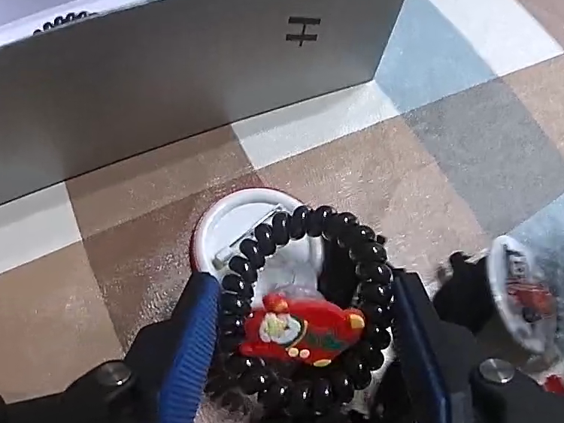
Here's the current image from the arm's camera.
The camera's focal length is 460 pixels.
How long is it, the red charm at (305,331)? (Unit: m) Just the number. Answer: 0.029
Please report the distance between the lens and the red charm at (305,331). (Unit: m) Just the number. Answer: 0.110
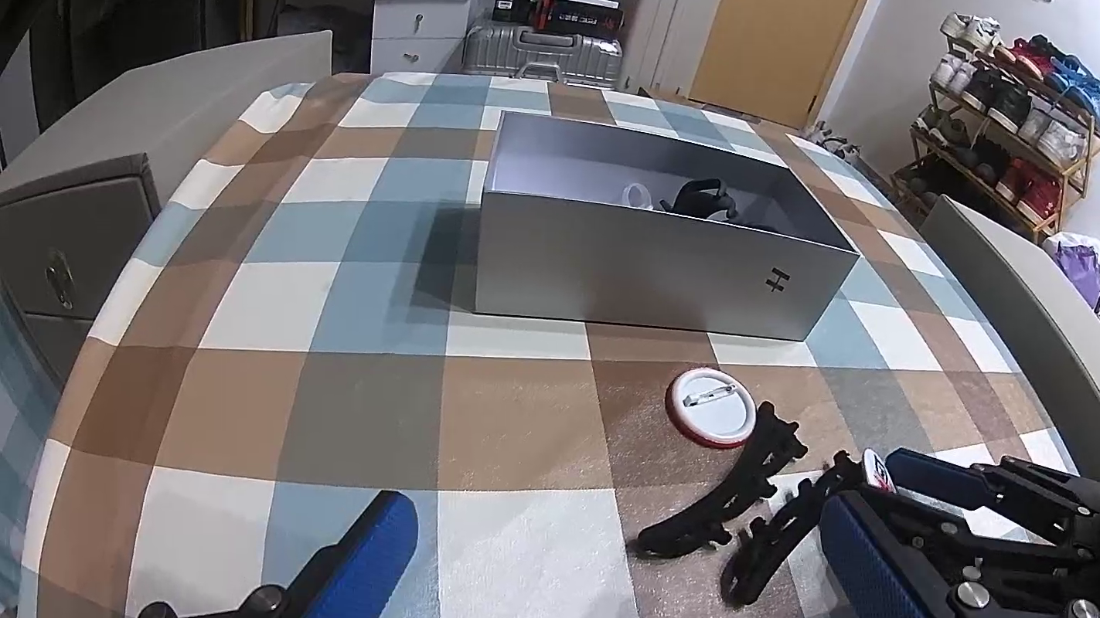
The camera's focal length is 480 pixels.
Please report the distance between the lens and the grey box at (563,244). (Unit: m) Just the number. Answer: 0.191
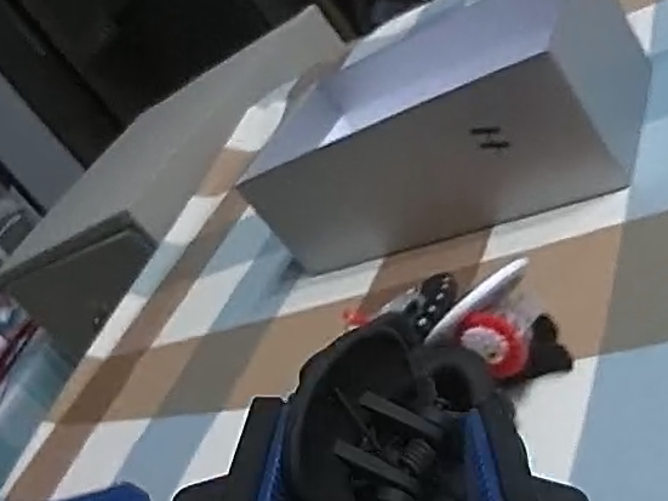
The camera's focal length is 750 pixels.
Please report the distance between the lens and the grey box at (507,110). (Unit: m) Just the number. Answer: 0.274
